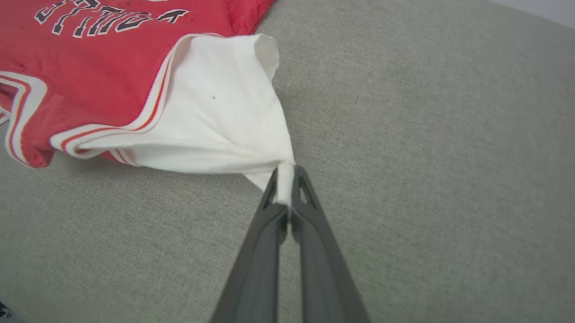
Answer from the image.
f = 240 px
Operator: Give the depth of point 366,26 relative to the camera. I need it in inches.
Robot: 9.3 in.
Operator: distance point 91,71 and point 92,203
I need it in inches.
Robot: 4.6 in.
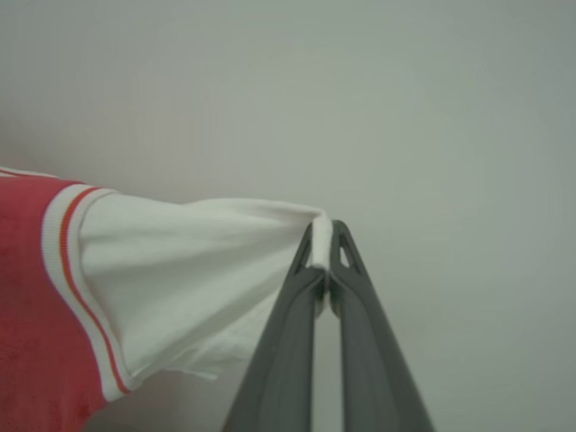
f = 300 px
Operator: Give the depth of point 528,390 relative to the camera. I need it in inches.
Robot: 12.1 in.
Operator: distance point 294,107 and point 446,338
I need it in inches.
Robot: 10.7 in.
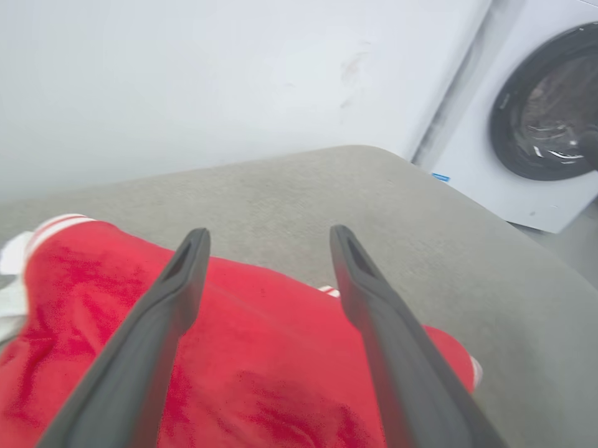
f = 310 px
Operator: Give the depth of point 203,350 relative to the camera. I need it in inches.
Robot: 6.5 in.
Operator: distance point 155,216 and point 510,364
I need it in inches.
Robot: 15.3 in.
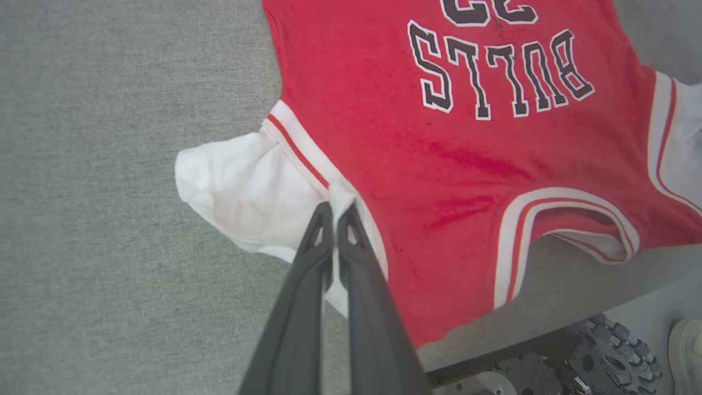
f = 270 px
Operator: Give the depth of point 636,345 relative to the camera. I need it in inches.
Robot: 15.1 in.
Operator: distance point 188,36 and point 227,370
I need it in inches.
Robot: 8.0 in.
